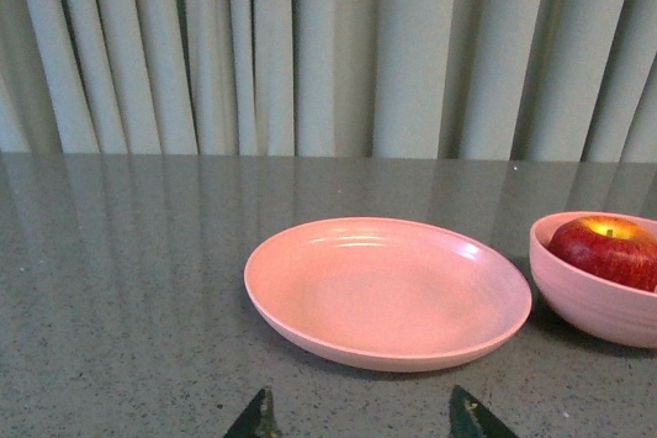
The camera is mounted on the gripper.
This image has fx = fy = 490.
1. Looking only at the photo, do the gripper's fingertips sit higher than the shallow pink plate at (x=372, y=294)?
No
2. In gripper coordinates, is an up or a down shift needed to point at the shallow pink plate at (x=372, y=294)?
Down
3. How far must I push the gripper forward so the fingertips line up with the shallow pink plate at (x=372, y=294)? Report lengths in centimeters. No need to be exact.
24 centimeters
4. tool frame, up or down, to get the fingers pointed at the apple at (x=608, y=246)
Down
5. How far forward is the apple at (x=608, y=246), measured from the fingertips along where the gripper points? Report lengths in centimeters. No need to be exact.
20 centimeters
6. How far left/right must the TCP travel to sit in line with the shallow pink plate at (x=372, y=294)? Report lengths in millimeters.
40 millimeters to the right
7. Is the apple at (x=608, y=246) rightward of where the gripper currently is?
Yes
